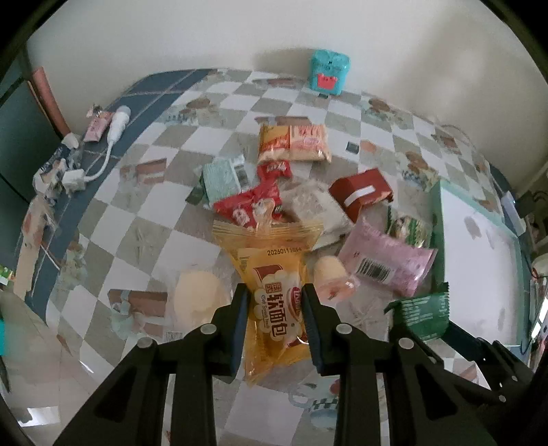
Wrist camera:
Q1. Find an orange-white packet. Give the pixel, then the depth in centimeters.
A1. (294, 142), 24.9 cm

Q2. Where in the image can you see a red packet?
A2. (253, 205)

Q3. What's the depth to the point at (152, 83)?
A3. 41.3 cm

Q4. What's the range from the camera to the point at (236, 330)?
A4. 8.1 cm

